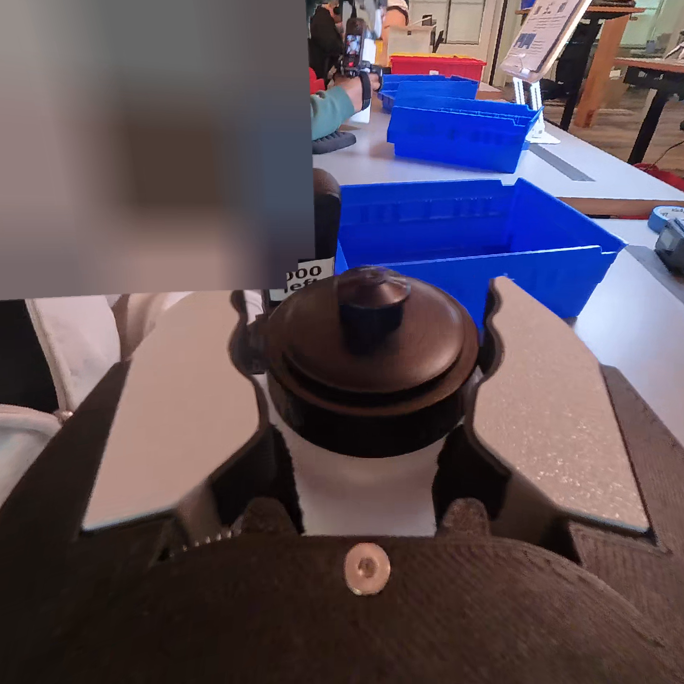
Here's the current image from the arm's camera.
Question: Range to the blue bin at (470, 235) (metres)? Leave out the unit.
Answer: 0.564

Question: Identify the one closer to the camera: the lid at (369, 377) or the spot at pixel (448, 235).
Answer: lid at (369, 377)

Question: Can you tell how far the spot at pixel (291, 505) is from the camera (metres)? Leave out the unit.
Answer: 0.289

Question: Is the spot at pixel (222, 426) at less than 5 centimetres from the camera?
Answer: No

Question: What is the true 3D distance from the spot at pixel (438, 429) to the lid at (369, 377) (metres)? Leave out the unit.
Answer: 0.024

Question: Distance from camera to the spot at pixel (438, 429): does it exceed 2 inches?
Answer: Yes

